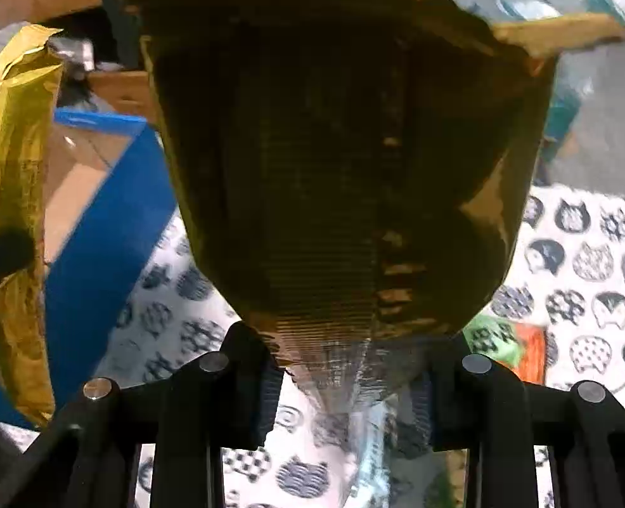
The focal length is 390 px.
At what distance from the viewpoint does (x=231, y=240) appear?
5.7 centimetres

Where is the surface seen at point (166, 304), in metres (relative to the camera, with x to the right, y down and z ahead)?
(-0.134, 0.049, 0.342)

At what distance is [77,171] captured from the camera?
1.547 ft

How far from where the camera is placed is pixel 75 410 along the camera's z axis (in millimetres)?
67

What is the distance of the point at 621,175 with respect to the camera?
2.467 ft

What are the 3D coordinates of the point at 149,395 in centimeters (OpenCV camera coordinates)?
(-3.7, 3.3, 7.9)

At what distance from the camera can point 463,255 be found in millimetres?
58

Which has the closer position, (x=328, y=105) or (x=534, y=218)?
(x=328, y=105)

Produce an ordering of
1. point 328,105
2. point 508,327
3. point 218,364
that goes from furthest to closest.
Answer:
point 508,327
point 218,364
point 328,105

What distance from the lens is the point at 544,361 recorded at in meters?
0.25

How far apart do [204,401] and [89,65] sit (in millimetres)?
1148

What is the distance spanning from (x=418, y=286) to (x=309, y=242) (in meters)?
0.02

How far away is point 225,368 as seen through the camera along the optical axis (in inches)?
3.30

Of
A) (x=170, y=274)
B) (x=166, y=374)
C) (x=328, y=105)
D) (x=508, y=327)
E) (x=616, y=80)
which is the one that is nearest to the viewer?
(x=328, y=105)

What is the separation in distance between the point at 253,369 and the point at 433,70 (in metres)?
0.07

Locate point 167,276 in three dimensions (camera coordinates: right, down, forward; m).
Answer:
(-0.139, 0.025, 0.358)

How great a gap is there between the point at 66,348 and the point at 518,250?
41.6 centimetres

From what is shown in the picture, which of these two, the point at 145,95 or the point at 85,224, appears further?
the point at 145,95

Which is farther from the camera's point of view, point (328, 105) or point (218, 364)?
point (218, 364)

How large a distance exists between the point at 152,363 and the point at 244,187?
314mm

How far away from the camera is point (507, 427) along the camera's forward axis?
0.06m

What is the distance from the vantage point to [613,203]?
0.30 metres

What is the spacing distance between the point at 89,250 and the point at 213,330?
12.7 cm
